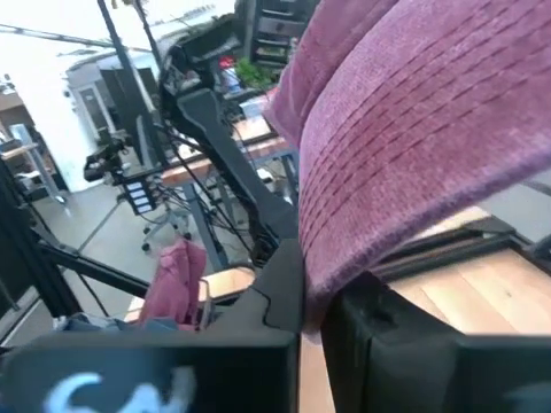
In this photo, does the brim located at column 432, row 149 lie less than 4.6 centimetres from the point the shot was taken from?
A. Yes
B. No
B
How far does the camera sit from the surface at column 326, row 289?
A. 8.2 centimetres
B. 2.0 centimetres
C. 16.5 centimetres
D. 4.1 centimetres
A
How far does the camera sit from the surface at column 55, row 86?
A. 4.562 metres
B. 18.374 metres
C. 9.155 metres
A
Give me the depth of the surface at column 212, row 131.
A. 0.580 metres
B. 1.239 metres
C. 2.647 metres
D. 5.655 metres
A
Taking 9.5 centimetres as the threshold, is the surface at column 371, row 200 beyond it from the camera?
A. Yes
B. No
B
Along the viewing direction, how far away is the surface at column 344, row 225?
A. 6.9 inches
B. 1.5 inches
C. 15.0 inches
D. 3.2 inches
D
